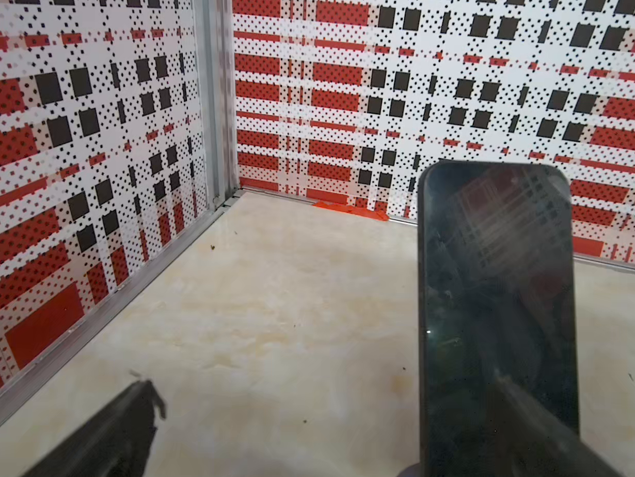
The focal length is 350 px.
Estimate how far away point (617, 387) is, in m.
0.282
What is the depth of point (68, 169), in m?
0.315
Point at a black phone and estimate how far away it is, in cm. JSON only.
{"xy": [494, 211], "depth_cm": 15.4}
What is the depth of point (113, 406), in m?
0.080
